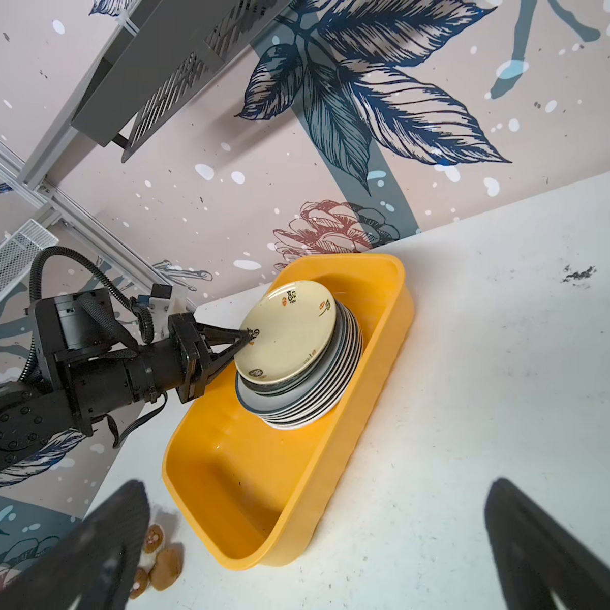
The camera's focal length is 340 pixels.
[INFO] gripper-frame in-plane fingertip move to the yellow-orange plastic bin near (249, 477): 84 mm left and 300 mm down
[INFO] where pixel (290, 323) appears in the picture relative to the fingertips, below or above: above
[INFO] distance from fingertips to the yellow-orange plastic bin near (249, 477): 390 mm
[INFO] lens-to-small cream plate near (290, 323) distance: 477 mm
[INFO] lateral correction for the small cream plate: left
